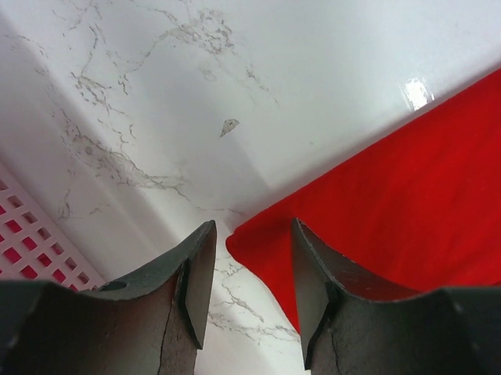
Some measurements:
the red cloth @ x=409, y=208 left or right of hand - Right
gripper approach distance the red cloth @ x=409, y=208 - 13 mm
